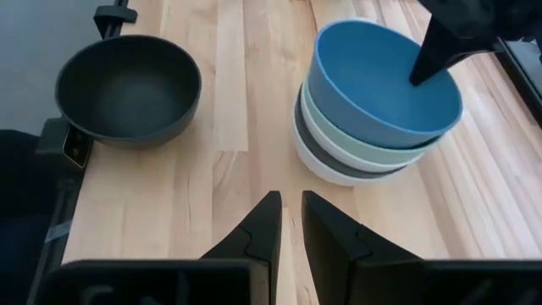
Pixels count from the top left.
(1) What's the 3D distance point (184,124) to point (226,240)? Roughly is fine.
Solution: 263 millimeters
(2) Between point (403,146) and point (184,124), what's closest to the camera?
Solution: point (403,146)
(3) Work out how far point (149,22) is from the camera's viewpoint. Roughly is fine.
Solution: 449 millimeters
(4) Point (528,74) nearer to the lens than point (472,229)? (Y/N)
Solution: N
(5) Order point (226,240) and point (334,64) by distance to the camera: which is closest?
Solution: point (226,240)
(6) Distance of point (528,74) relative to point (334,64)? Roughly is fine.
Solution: 470 millimeters
